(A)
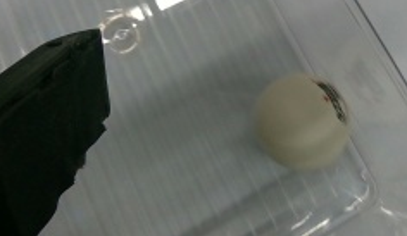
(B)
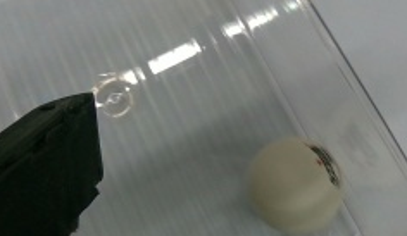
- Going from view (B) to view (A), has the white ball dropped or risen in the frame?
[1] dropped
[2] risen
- [2]
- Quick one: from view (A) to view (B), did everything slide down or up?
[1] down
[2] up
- [1]
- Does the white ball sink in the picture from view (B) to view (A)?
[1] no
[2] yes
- [1]
